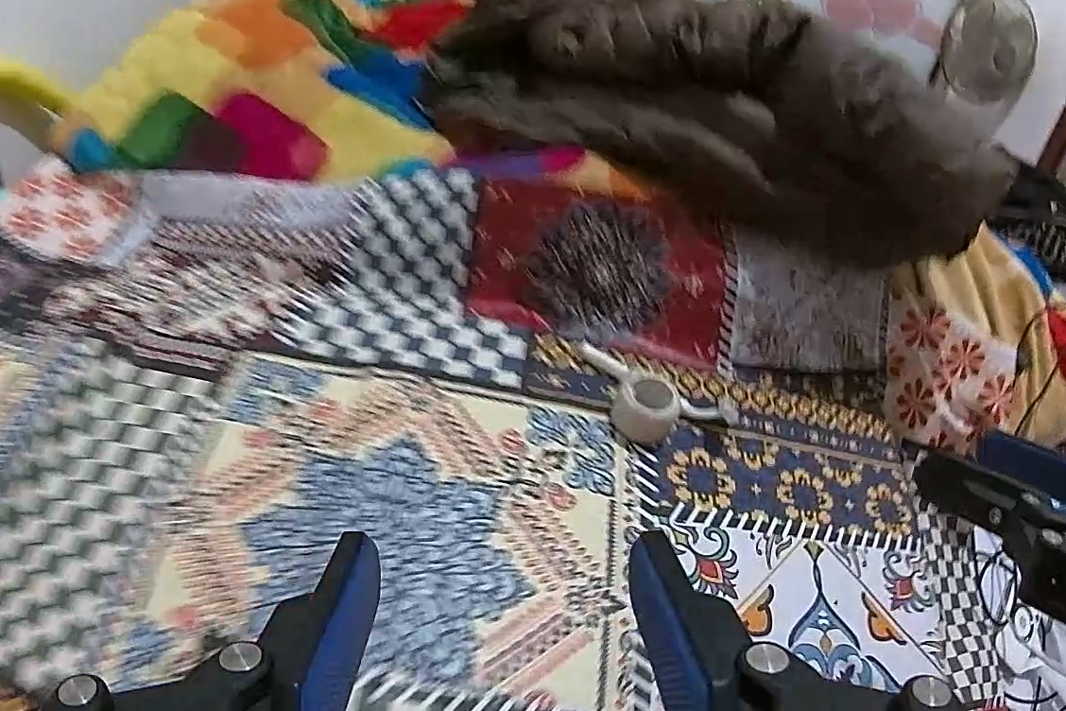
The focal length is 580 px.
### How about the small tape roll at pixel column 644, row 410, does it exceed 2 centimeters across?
Yes

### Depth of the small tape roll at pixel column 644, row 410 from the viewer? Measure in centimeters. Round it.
31 centimeters

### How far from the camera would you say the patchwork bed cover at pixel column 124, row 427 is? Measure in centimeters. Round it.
28 centimeters

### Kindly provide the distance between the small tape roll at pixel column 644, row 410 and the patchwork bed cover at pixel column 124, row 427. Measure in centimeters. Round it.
29 centimeters

